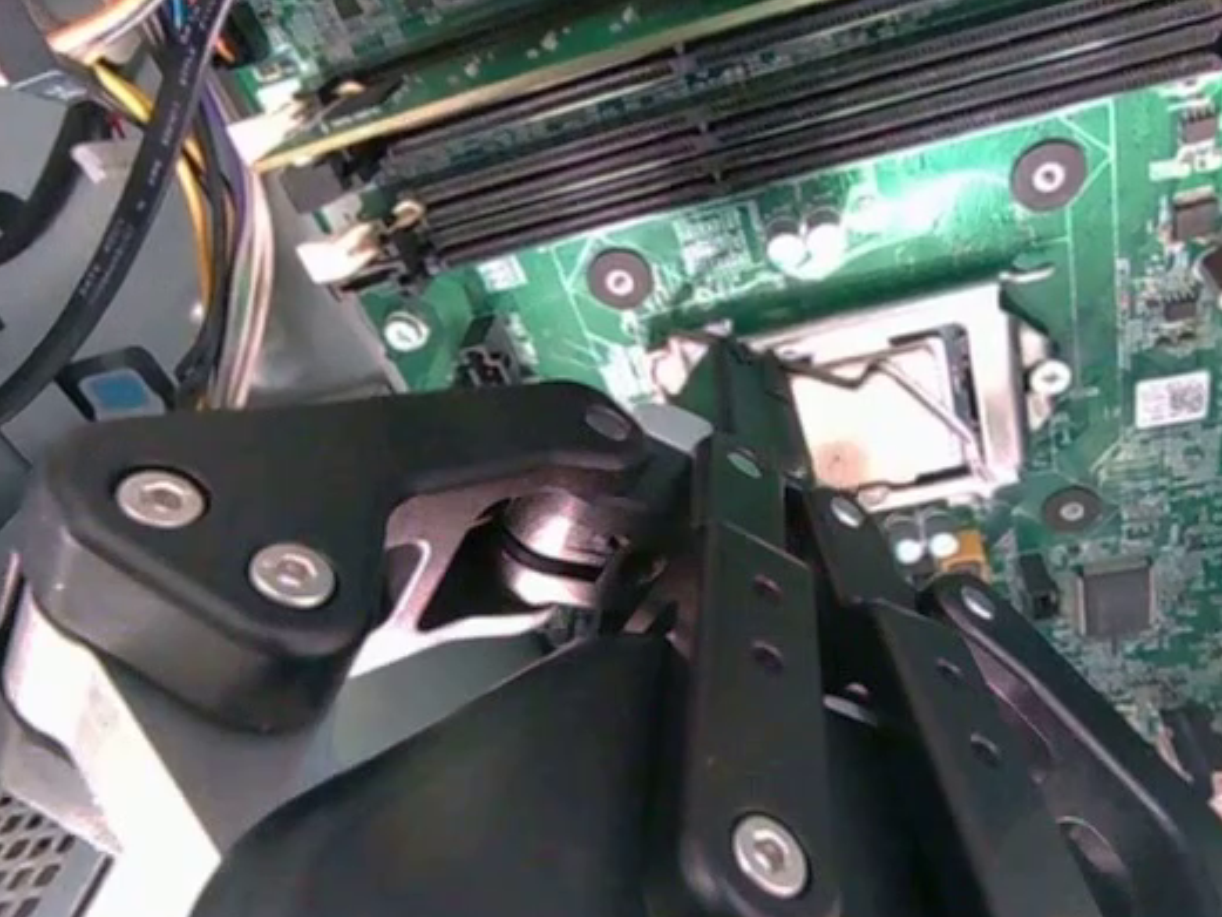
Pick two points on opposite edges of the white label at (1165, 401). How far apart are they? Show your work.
Physical size ≈ 1.4 cm
Opposite edges: (1135, 406), (1209, 394)
Size in the image = √((1209 − 1135)² + (406 − 394)²) = 75 px
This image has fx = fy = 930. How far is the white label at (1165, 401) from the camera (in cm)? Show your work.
Depth = focal length × physical size ÷ size in the image = 930 × 1.4 ÷ 75 = 17.4 cm
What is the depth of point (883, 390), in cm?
17.5
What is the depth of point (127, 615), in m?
0.067
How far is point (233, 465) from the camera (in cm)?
7.9
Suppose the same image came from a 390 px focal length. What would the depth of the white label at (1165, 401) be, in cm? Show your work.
Depth = focal length × physical size ÷ size in the image = 390 × 1.4 ÷ 75 = 7.3 cm
